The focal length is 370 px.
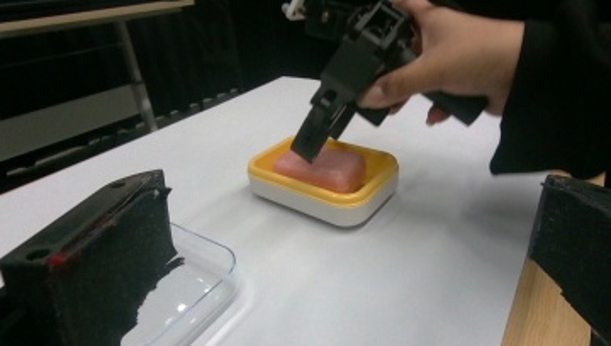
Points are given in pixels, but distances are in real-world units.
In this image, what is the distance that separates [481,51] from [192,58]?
2475mm

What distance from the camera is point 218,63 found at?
2499 millimetres

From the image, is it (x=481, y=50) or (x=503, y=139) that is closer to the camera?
(x=481, y=50)

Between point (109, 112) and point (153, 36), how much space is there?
660 millimetres

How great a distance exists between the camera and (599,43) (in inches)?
7.84

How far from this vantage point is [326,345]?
223 millimetres

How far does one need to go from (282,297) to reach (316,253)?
5.0 cm

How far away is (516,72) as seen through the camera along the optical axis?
22.4cm

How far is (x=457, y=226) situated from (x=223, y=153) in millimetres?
296

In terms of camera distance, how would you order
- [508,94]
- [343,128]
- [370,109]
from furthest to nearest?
[343,128] → [370,109] → [508,94]

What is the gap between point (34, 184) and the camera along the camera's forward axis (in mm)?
441

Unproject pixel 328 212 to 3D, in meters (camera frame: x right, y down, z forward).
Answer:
(0.020, 0.034, 0.315)

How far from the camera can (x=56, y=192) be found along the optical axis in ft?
1.385

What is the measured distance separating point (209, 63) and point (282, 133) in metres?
2.176

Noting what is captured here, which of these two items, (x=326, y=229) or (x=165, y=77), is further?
(x=165, y=77)

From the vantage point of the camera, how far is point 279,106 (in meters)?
0.623

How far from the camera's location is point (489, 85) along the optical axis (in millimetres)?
241

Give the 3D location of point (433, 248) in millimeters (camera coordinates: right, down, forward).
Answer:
(101, 60, 288)

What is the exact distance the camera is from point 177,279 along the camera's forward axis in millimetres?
283

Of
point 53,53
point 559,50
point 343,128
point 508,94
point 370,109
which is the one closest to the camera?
point 559,50

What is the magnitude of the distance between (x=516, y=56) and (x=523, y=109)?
0.034 m

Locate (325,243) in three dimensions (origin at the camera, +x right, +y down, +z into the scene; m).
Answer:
(0.016, 0.058, 0.305)
